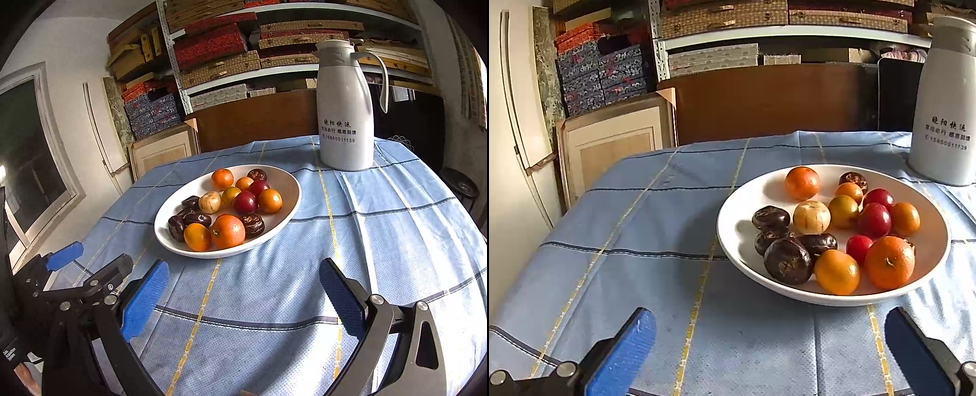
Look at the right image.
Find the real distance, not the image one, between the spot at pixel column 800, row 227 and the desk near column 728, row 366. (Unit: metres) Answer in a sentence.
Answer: Measured in 3D, the distance from the spot at pixel column 800, row 227 to the desk near column 728, row 366 is 0.159 m.
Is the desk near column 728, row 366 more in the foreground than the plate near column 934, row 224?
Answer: yes
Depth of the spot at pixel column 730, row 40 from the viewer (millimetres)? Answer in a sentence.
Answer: The spot at pixel column 730, row 40 appears at a camera distance of 1105 mm.
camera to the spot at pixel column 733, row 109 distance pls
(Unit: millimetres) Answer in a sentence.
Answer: Relative to the camera, the spot at pixel column 733, row 109 sits at a depth of 1169 mm.
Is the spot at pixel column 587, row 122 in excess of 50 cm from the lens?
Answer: yes
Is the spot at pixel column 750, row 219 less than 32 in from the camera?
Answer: yes
